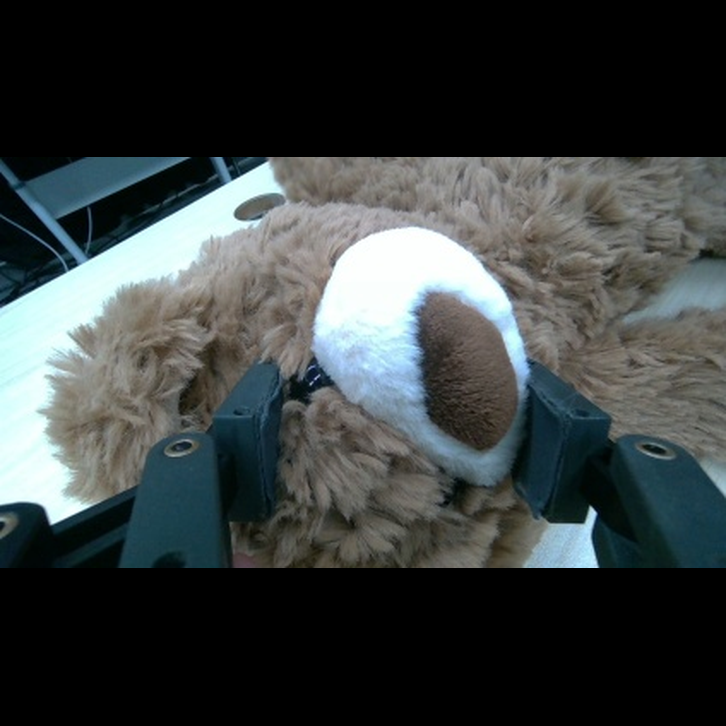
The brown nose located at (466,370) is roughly 2.1 cm across.
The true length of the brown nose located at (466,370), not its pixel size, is 3.5 cm.
